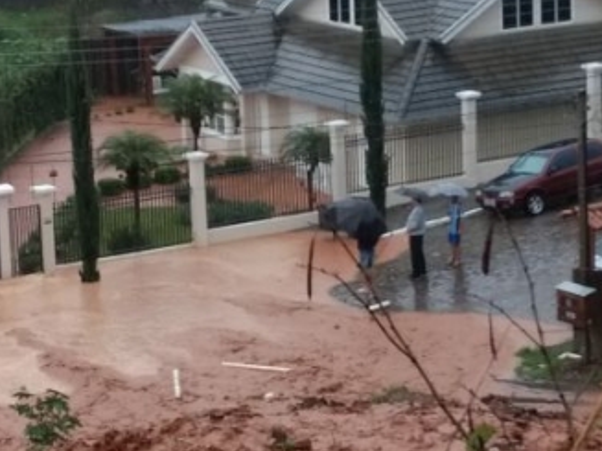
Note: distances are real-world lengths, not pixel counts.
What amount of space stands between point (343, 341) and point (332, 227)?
3.06m

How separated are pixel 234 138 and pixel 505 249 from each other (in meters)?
8.63

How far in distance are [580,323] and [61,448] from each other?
5439 mm

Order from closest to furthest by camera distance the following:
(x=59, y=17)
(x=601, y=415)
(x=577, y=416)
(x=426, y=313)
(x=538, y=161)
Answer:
(x=601, y=415)
(x=577, y=416)
(x=426, y=313)
(x=538, y=161)
(x=59, y=17)

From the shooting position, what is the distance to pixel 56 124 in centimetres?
4116

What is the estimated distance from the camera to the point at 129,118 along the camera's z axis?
41.7 meters

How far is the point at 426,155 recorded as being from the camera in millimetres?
32184

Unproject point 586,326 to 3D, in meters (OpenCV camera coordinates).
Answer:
(2.86, 1.01, 21.56)

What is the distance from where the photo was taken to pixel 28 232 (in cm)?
2916

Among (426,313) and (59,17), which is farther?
(59,17)

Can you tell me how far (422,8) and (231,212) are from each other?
6681 mm

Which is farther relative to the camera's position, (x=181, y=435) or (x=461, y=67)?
(x=461, y=67)

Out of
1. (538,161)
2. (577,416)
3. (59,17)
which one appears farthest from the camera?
(59,17)

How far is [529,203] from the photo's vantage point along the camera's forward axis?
29.5 metres

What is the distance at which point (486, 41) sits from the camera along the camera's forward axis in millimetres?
34755

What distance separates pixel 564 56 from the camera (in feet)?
115

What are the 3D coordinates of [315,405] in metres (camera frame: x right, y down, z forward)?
(0.15, 1.78, 21.22)

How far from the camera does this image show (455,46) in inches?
1350

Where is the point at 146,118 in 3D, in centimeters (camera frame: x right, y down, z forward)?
(-298, -206, 4164)

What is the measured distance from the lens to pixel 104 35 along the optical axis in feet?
146

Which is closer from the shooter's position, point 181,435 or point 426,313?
point 181,435

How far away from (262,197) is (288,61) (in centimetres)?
492

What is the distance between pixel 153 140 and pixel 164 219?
98.6 inches
